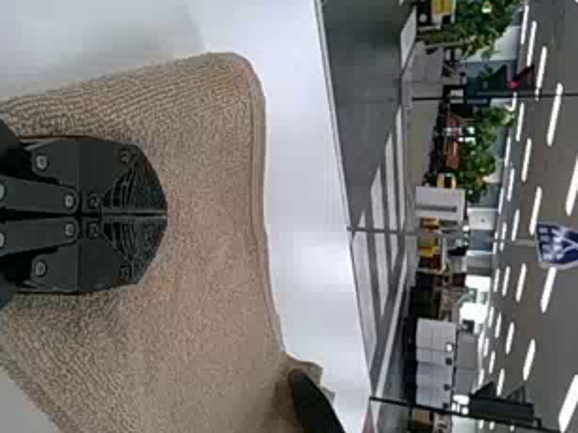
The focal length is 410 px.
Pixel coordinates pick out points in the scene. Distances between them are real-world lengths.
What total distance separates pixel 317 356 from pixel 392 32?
5820 mm

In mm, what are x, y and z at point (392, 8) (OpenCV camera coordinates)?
(1391, -2795, 5388)

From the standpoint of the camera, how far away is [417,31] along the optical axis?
25.736ft

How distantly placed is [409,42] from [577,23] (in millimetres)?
2823

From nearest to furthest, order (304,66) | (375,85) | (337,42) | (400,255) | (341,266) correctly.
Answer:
(304,66) < (341,266) < (337,42) < (375,85) < (400,255)

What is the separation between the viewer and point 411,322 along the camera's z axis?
873.3cm

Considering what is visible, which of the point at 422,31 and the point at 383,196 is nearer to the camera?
the point at 383,196

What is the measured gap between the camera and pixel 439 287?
9.411m

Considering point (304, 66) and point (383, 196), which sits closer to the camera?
point (304, 66)

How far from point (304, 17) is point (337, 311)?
15.18 inches

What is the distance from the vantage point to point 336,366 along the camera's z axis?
0.609m

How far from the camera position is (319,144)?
1.540ft

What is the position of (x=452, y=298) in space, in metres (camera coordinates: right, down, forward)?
(3.890, 1.944, 9.544)

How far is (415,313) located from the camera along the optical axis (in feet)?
29.779

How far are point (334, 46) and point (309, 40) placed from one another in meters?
2.959

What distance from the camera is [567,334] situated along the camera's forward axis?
6.084 meters

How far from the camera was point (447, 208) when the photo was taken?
7558 millimetres

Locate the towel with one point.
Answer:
[209, 245]
